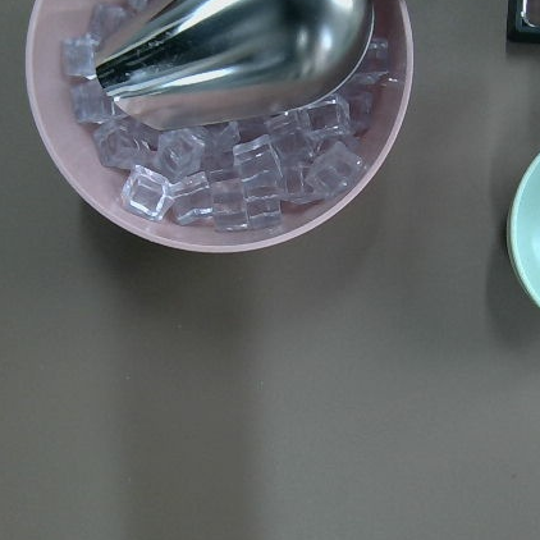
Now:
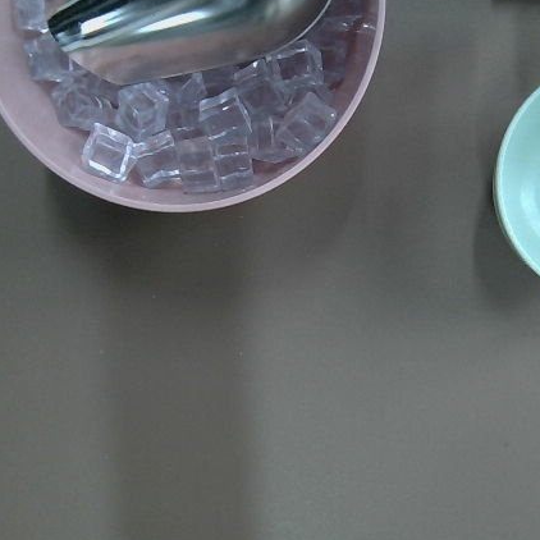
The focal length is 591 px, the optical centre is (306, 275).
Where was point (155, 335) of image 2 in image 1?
[179, 364]
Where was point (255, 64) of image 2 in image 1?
[286, 113]
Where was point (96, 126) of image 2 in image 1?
[137, 168]
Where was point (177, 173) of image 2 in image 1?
[209, 211]
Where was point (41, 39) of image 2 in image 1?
[87, 84]
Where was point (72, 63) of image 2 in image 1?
[114, 107]
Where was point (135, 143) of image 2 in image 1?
[170, 184]
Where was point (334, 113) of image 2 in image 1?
[360, 161]
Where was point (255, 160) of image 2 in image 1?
[283, 201]
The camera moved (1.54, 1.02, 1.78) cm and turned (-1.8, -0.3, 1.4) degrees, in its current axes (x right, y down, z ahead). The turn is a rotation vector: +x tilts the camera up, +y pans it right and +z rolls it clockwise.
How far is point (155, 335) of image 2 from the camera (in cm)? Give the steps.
In image 1: (179, 364)
Lens distortion: small
Corrected for the turn = (179, 364) rotated by (1.8, 0.3, -1.4) degrees = (185, 348)
Disparity in x = 185 - 155 = 30 px
Pixels from centre = 185 - 306 = -121 px
Depth = (focal length * move right - pixels from centre * move ahead) / disparity = (591 * 1.54 - (-121) * 1.78) / 30 = (910.14 - (-215.38)) / 30 = 1125.52 / 30 = 37.5 cm
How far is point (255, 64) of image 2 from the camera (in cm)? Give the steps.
In image 1: (286, 113)
Lens distortion: small
Corrected for the turn = (286, 113) rotated by (1.8, 0.3, -1.4) degrees = (285, 93)
Disparity in x = 285 - 255 = 30 px
Pixels from centre = 285 - 306 = -21 px
Depth = (focal length * move right - pixels from centre * move ahead) / disparity = (591 * 1.54 - (-21) * 1.78) / 30 = (910.14 - (-37.38)) / 30 = 947.52 / 30 = 31.6 cm
